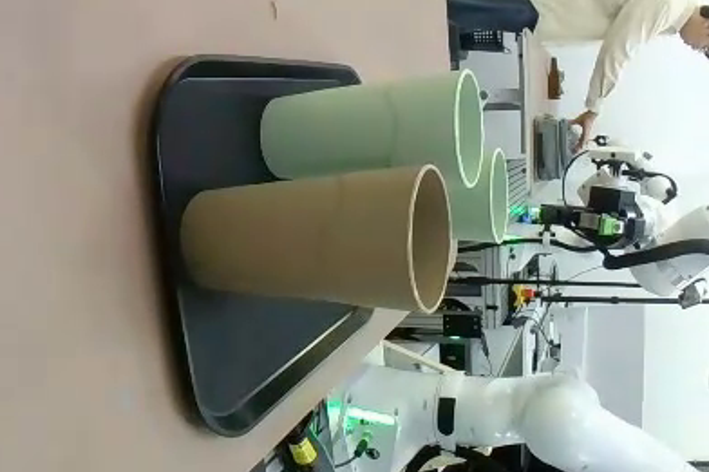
gripper aperture needed for the tan-brown cup at (360, 237)?
Answer: 6.9cm
I'd like the real length of the tan-brown cup at (360, 237), please.
Answer: 17.0cm
So how far away from us is the tan-brown cup at (360, 237) in this picture?
Answer: 34.9cm
